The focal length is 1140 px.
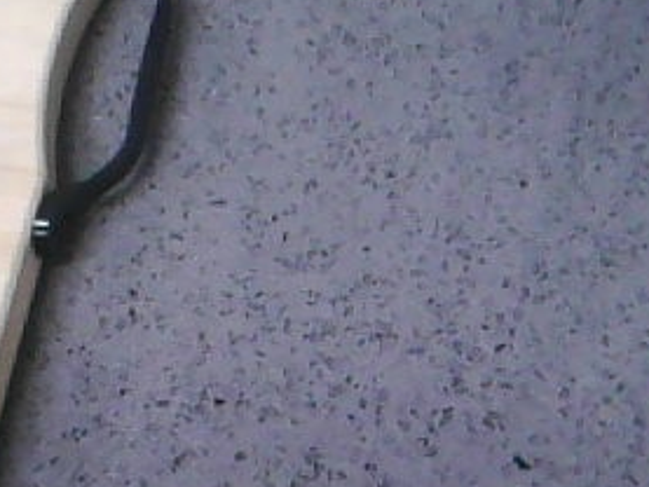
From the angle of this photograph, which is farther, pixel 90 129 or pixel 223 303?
pixel 90 129

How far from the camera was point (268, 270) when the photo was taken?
296 mm

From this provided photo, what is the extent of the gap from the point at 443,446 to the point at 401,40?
0.390 feet

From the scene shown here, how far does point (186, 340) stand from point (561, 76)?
128 mm

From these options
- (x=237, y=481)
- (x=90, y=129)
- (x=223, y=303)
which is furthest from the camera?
(x=90, y=129)

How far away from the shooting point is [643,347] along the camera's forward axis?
0.285m

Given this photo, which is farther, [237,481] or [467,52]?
[467,52]

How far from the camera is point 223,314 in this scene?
0.290 meters

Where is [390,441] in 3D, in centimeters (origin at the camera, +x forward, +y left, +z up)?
(27.5, -1.5, -4.6)

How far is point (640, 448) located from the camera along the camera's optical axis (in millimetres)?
274

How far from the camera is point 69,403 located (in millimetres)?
281

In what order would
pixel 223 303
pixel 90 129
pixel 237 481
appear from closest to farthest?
pixel 237 481 → pixel 223 303 → pixel 90 129

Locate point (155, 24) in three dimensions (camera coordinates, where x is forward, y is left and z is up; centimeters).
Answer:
(32.0, 4.8, 6.2)

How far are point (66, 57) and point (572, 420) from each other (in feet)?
0.551

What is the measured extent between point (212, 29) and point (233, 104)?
0.028 meters

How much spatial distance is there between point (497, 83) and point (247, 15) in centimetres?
7.6

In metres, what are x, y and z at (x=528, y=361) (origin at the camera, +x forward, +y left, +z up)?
(0.284, -0.049, -0.029)

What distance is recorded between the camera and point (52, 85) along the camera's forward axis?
1.013 ft

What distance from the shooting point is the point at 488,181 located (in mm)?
307

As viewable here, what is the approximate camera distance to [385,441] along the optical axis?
0.903 ft

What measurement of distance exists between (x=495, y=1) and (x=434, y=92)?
0.037 meters

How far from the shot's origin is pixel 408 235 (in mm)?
300
